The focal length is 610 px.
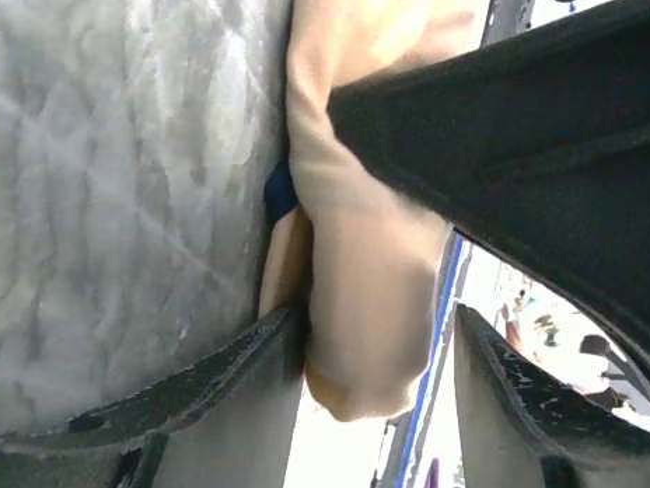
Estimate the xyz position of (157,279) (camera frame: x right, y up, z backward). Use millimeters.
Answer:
(-28, -6, -107)

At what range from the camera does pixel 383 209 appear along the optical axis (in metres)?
0.127

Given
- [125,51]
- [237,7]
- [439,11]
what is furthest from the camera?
[439,11]

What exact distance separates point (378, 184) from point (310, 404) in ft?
0.311

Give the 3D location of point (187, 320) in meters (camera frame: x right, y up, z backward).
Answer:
(-0.026, -0.015, -0.119)

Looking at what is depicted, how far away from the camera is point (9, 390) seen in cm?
8.4

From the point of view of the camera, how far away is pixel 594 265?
109mm

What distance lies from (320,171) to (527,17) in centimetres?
32.5

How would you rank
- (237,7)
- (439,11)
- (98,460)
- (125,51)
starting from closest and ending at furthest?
(98,460) → (125,51) → (237,7) → (439,11)

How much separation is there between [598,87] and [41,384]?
0.343ft

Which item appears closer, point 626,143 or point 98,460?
point 98,460

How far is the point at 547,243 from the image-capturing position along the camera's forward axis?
11.2cm

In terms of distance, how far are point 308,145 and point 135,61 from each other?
0.045m

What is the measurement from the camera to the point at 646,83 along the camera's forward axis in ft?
0.344

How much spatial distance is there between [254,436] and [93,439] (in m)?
0.056

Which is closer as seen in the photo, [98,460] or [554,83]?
[98,460]

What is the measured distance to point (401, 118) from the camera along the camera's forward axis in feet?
0.402

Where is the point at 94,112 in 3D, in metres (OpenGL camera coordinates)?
(-0.030, 0.018, -0.085)

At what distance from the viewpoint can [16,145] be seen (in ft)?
0.248

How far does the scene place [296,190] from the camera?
13.5 centimetres

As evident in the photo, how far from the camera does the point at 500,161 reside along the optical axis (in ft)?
0.377

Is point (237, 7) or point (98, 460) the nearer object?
point (98, 460)

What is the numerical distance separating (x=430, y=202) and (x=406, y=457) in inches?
11.55
